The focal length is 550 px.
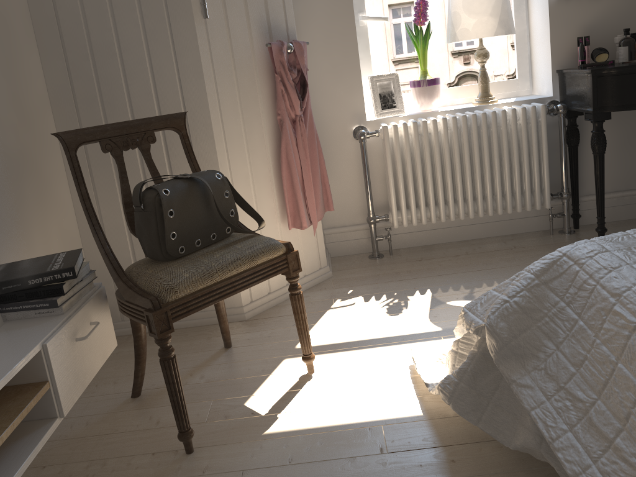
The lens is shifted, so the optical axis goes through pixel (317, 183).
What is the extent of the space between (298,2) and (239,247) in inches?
58.5

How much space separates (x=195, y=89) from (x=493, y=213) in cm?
156

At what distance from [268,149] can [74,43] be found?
85 centimetres

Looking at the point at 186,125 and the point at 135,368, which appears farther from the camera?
the point at 186,125

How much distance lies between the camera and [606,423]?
954mm

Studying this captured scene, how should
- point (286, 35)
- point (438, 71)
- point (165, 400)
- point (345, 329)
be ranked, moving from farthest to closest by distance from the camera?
point (438, 71) → point (286, 35) → point (345, 329) → point (165, 400)

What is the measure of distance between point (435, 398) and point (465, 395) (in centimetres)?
31

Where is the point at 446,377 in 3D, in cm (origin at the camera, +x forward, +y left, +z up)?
(137, -32, -48)

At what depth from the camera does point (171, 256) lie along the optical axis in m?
1.59

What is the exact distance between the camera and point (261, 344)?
206 centimetres

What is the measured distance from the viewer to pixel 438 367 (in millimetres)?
1660

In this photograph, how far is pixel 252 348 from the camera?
204 cm

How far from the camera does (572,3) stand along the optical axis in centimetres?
268

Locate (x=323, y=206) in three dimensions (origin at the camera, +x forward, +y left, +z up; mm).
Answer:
(2572, -25, -109)

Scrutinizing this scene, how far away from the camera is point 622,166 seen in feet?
9.33

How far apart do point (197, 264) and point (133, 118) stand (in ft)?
2.79

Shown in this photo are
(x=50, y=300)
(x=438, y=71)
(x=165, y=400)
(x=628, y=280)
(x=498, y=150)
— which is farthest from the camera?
(x=438, y=71)

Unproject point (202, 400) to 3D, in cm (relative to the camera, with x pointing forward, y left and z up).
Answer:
(174, 37, -69)

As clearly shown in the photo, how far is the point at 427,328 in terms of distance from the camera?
2.01 meters

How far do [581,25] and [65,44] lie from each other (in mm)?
2359

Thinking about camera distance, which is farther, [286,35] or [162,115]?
[286,35]

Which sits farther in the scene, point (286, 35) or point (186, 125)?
point (286, 35)

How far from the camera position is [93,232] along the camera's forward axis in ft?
5.45
